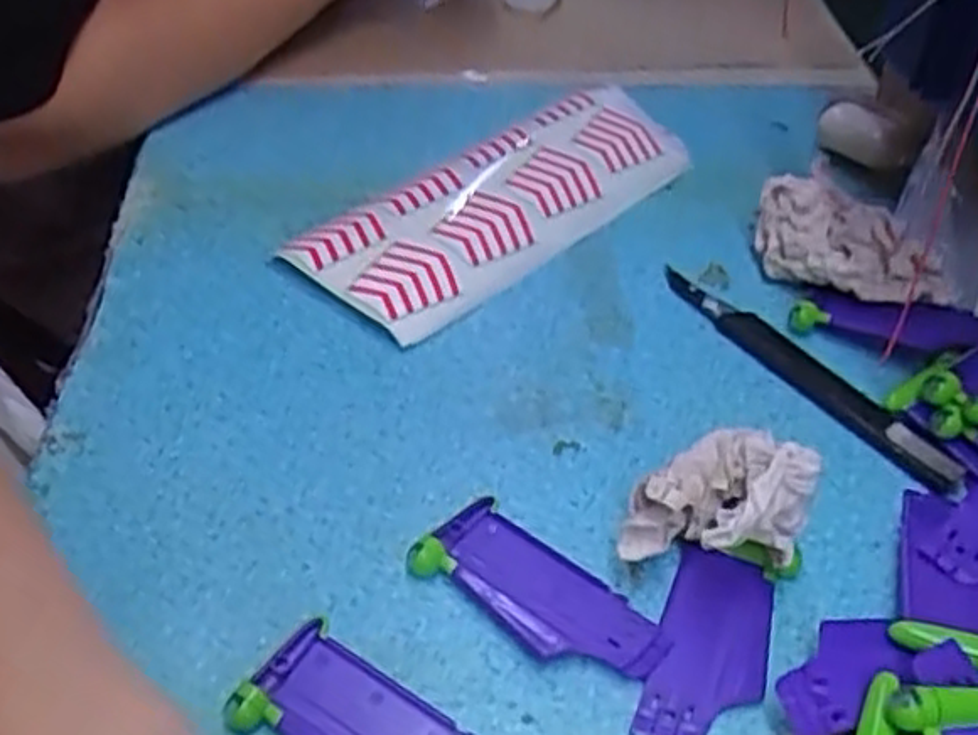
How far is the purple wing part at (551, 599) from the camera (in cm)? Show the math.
Edge pixels: (439, 525), (642, 679)
True size across the line of sight ≈ 8.9 cm
Size in pixels = √((642 − 439)² + (679 − 525)²) = 255 px
Focal length ≈ 1040 px
Depth = focal length × true size / size in pixels = 1040 × 8.9 / 255 = 36.3 cm
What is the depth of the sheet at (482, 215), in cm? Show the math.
Edge pixels: (335, 298), (663, 127)
True size across the line of sight ≈ 19.2 cm
Size in pixels = √((663 − 335)² + (298 − 127)²) = 370 px
Depth = focal length × true size / size in pixels = 1040 × 19.2 / 370 = 54.0 cm
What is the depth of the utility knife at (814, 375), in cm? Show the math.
Edge pixels: (666, 266), (961, 487)
True size across the line of sight ≈ 16.2 cm
Size in pixels = √((961 − 666)² + (487 − 266)²) = 369 px
Depth = focal length × true size / size in pixels = 1040 × 16.2 / 369 = 45.7 cm
